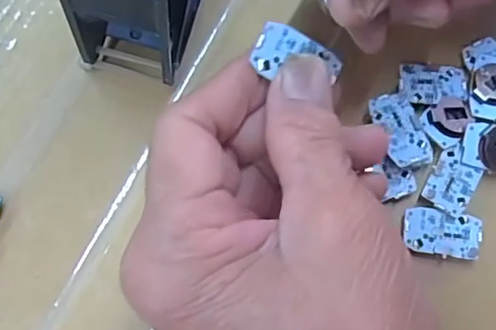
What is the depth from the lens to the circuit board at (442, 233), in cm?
21.9
